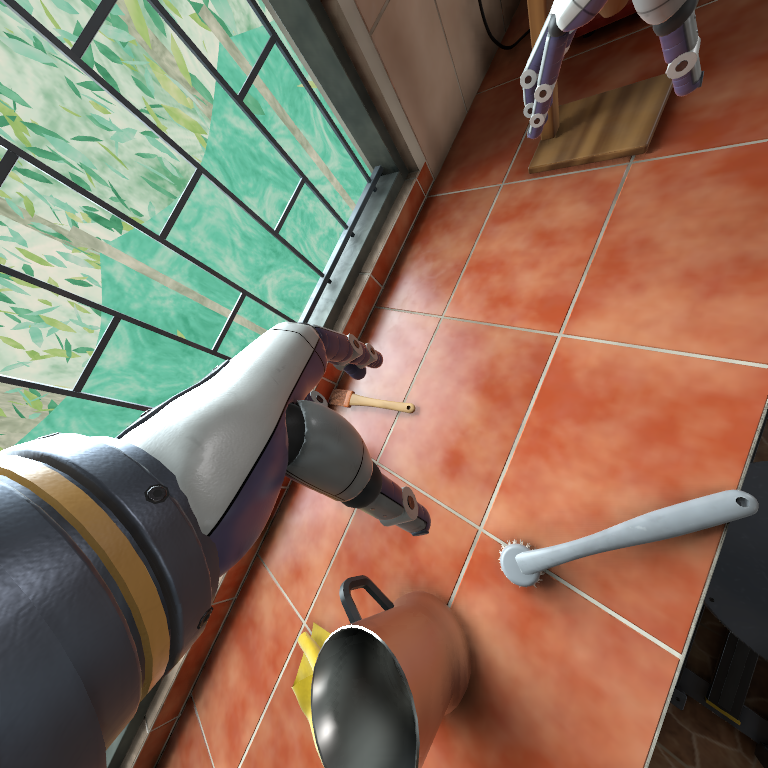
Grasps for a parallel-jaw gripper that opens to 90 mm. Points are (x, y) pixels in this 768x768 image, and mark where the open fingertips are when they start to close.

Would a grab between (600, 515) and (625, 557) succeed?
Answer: Yes

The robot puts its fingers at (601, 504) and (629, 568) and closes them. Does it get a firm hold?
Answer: Yes

